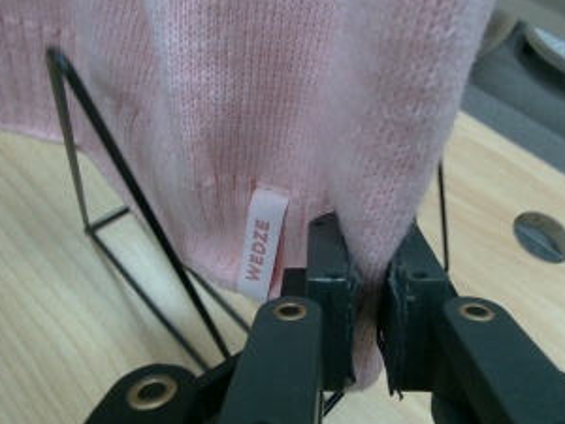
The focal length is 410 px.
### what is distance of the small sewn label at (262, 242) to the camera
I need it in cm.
Somewhere near 13.8 cm.

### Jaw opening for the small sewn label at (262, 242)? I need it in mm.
Maybe 12 mm.

